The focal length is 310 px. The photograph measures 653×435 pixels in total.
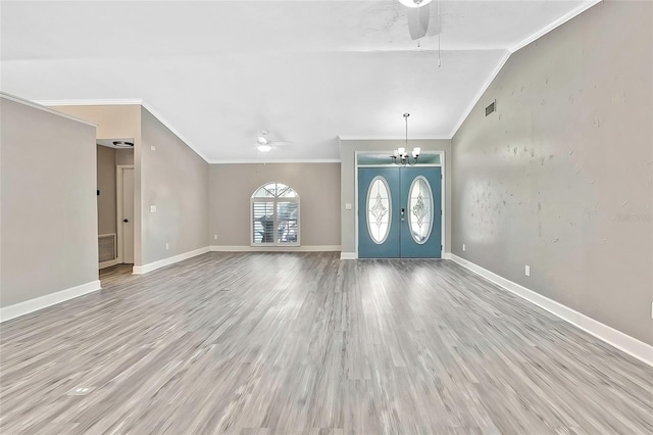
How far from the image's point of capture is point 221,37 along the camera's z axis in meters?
4.00

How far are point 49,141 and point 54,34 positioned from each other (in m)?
1.38

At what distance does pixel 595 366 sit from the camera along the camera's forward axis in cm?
235

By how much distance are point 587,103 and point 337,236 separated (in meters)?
6.60

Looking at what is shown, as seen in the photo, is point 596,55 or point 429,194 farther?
point 429,194

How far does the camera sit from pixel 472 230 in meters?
6.00

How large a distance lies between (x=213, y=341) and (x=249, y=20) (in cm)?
359

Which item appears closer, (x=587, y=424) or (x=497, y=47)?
(x=587, y=424)

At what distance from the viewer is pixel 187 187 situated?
777cm

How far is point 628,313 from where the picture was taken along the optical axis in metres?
2.61

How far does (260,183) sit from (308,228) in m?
1.94

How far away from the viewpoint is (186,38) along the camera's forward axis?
13.1 feet

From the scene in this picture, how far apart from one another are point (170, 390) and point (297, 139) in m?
6.41

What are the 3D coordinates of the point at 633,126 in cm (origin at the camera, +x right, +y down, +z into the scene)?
(259, -77, 260)

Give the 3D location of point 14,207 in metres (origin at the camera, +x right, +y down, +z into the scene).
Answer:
(-3.59, -0.11, 3.54)

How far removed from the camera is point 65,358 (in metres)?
2.50

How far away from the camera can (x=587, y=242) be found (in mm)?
3086

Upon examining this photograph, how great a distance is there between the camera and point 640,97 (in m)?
2.54

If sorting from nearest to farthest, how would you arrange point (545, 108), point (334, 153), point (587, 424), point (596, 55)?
1. point (587, 424)
2. point (596, 55)
3. point (545, 108)
4. point (334, 153)

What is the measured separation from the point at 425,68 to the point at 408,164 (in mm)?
2757

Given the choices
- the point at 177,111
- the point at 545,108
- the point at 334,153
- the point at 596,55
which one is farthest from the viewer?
the point at 334,153

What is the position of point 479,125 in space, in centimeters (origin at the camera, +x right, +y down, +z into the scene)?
(282, -171, 569)

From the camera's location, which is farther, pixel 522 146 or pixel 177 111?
pixel 177 111
